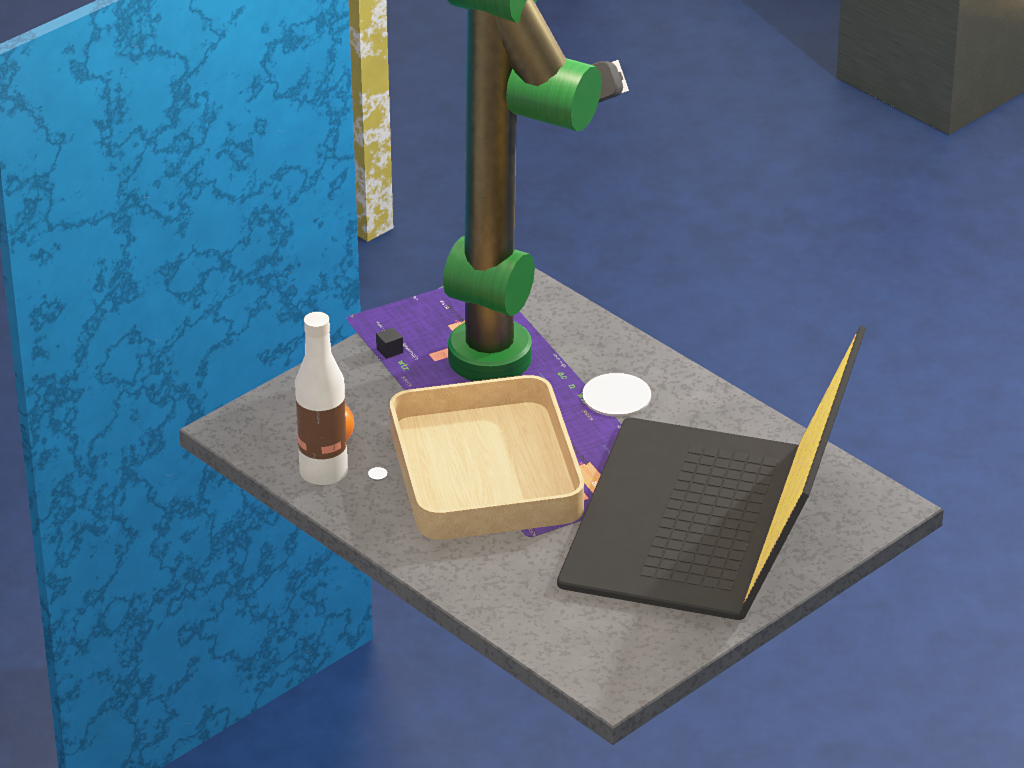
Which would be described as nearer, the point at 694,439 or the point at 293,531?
the point at 694,439

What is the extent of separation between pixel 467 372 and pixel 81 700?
0.914 m

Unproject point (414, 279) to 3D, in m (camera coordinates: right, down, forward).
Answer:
(-0.173, -0.186, 6.319)

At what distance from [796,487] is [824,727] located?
50.17 inches

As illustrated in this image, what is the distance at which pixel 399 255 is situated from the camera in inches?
251.18

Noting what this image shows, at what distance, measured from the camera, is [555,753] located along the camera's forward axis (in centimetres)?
532.6

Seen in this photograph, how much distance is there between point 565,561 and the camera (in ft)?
13.970

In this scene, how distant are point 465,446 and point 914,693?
1.249 meters

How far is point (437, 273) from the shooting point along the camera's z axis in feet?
20.781

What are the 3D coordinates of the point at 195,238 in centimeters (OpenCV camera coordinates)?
(-43.1, -19.8, 484.6)

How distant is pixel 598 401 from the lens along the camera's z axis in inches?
178.19

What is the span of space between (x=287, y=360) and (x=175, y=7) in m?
0.667

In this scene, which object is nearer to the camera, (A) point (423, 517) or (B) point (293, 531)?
(A) point (423, 517)

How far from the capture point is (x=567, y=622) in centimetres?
418.8

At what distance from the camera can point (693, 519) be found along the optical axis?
14.176 ft

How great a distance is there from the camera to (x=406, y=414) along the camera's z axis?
4.500m

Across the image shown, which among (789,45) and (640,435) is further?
(789,45)
